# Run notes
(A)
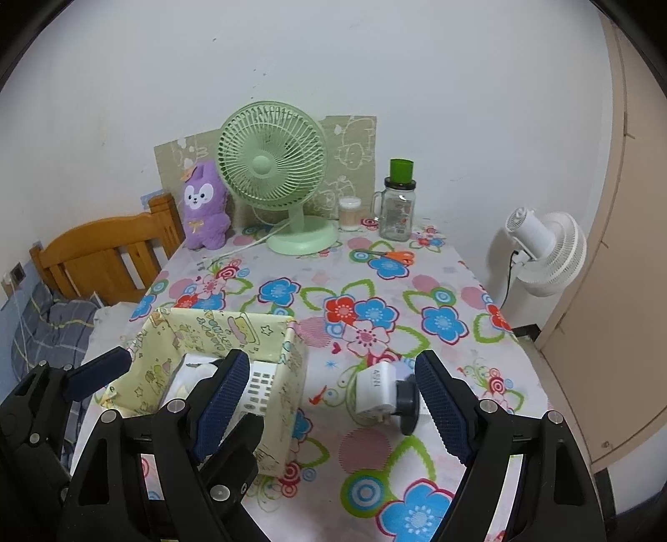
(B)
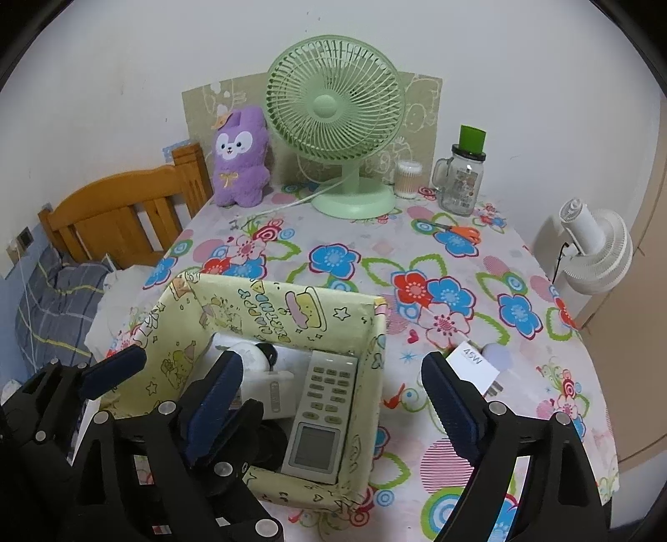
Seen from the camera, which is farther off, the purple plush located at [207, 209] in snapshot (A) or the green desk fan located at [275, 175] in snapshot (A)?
The purple plush.
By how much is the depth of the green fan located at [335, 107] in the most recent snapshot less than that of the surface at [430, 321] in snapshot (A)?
9.5 centimeters.
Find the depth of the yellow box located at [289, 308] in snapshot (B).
Approximately 21.4 centimeters.
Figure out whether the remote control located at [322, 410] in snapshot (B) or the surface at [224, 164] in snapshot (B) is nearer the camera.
The remote control located at [322, 410] in snapshot (B).
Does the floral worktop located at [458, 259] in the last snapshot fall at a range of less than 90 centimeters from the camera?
Yep.
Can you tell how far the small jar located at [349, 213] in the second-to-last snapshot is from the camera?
Approximately 60.3 centimeters.
